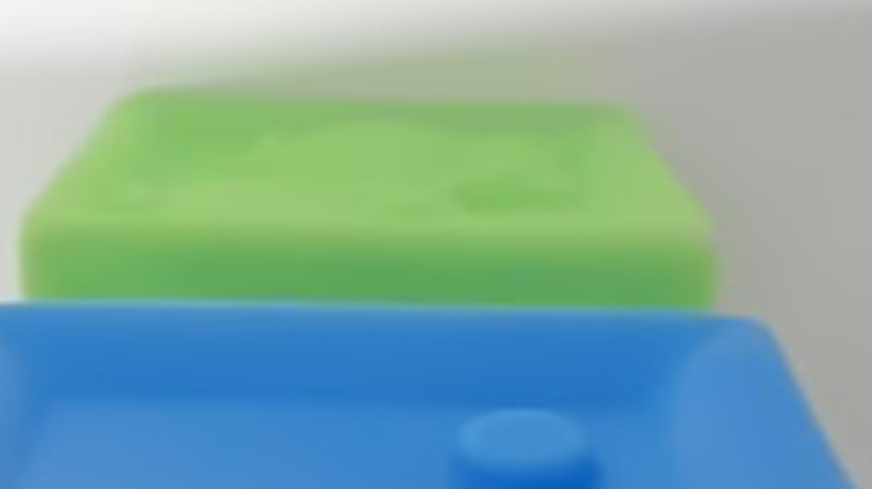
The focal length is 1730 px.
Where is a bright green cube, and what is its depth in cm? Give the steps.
Position in the image: (196, 193)
Edges: (46, 194), (696, 205)
Span in pixels = sqrt((696 - 46)^2 + (205 - 194)^2) = 650 px
True span ≈ 5.2 cm
Distance from the camera = focal length * true span / span in pixels = 1730 * 5.2 / 650 = 13.8 cm
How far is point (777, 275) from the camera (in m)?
0.181
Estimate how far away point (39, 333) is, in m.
0.103
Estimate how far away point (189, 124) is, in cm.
16.6
